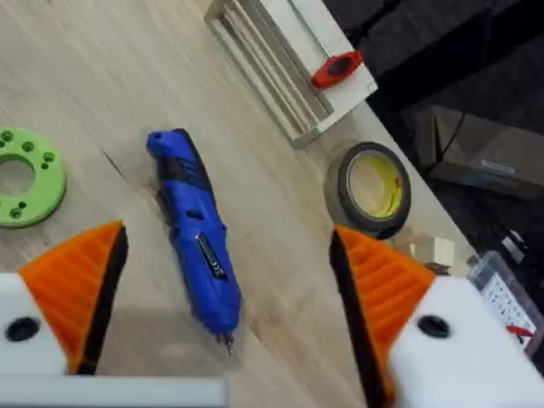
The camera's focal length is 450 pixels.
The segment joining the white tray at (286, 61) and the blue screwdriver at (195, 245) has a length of 23 centimetres.
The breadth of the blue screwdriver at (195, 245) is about 5 centimetres.
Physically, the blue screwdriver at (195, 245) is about 23 centimetres in length.
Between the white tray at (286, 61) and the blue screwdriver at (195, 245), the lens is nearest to the blue screwdriver.
